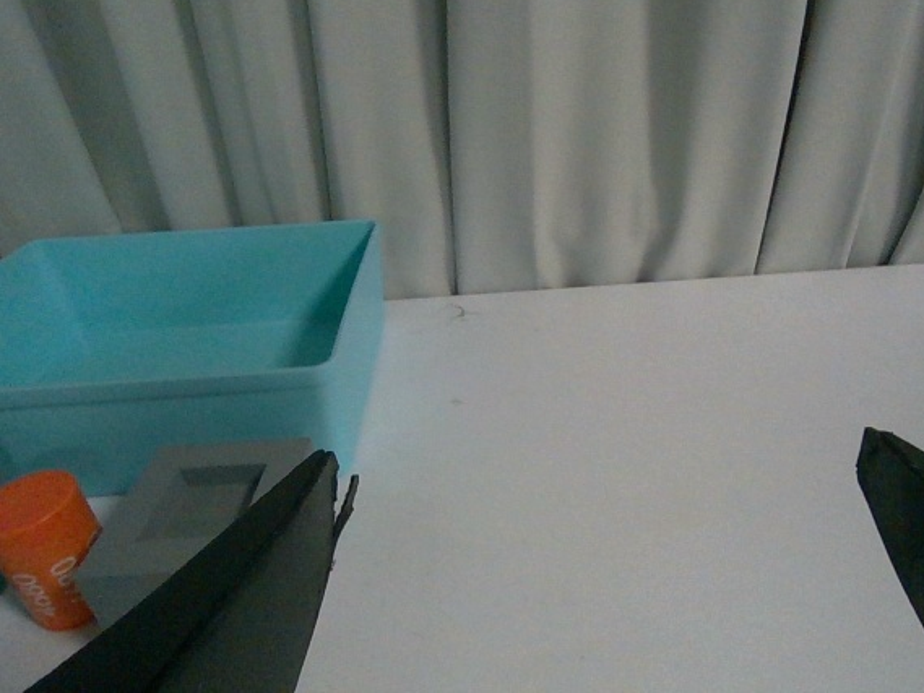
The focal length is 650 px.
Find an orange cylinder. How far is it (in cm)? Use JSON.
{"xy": [49, 523], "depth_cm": 33.4}
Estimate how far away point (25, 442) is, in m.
0.413
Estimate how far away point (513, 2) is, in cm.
50.8
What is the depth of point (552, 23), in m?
0.528
